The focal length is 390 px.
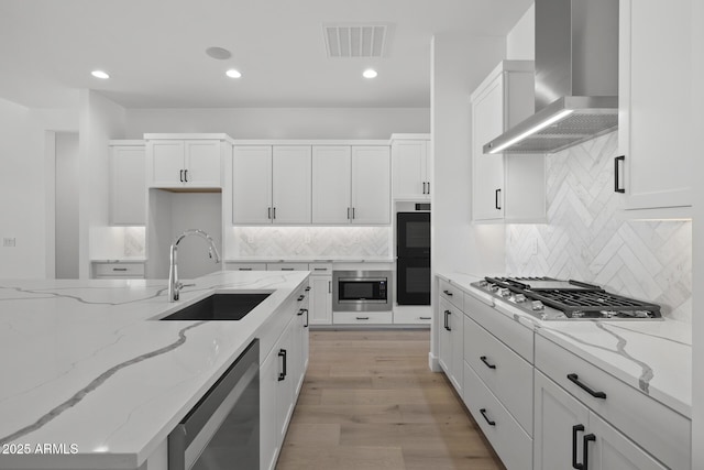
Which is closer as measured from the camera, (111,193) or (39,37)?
(39,37)

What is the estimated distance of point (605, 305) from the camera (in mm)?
1649

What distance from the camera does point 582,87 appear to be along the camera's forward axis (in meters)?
1.86

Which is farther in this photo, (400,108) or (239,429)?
(400,108)

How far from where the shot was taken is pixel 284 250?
17.7 ft

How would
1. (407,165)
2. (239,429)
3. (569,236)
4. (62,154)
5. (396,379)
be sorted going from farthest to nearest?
(62,154)
(407,165)
(396,379)
(569,236)
(239,429)

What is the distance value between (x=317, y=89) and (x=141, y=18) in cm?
204

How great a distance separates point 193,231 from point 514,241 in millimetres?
2610

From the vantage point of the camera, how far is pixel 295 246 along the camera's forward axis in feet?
17.7

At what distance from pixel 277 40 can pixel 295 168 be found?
1.81 meters

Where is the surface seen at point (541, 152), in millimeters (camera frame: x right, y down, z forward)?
(1348, -586, 2738)

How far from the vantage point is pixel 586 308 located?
157 centimetres

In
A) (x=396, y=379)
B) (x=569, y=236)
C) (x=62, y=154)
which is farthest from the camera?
(x=62, y=154)

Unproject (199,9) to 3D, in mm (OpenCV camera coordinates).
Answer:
(-1199, -1775, 3033)

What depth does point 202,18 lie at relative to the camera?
3.16m

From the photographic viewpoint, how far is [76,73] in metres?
4.30

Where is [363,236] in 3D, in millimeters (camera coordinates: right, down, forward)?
(161, 15, 5383)

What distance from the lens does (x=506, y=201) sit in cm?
278

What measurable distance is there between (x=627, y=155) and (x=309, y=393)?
2555 mm

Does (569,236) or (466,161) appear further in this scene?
(466,161)

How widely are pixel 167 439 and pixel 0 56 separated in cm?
503

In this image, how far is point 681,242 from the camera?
5.21ft

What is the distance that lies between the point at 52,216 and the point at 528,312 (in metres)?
6.78
